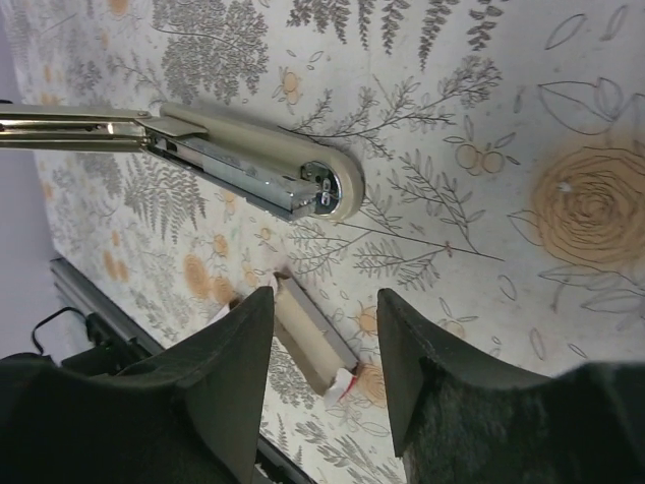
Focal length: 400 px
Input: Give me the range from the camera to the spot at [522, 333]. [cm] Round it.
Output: Roughly 16 centimeters from the viewpoint.
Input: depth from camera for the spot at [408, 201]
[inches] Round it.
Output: About 7 inches from the camera.
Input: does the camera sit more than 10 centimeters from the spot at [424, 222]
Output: yes
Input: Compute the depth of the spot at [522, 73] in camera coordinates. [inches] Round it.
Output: Maybe 5 inches.
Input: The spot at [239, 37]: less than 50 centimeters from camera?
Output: yes
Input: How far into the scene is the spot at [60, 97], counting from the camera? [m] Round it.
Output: The spot at [60, 97] sits about 0.47 meters away.
